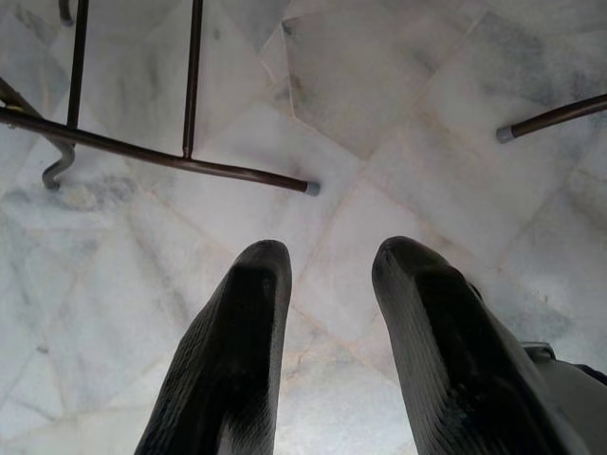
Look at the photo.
* **the tiled floor seen at (380, 94) z-depth:** 28.0 inches
* **camera depth of the spot at pixel (276, 118):** 30.0 inches
* **closest to lens, the spot at pixel (255, 98) or the spot at pixel (586, 76):** The spot at pixel (586, 76)
* **the spot at pixel (579, 172) depth (from camera):** 24.2 inches
* **true distance the tiled floor seen at (380, 94) to the spot at pixel (579, 172):** 13.9 inches
* **distance from camera to the spot at pixel (331, 137):** 28.5 inches
